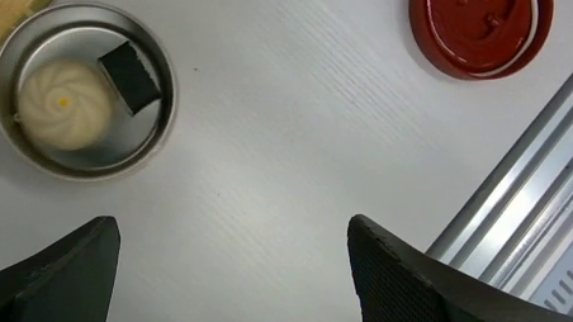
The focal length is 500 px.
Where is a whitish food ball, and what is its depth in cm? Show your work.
Location: (65, 100)
Edges: (18, 105), (112, 105)
Apparent size = 112 − 18 = 94 px
Actual size ≈ 5.8 cm
Depth = focal length × actual size / apparent size = 500 × 5.8 / 94 = 30.9 cm
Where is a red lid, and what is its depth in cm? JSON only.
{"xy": [482, 3], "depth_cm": 39.9}
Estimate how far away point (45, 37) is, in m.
0.327
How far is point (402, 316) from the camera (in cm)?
10.2
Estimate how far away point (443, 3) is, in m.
0.388
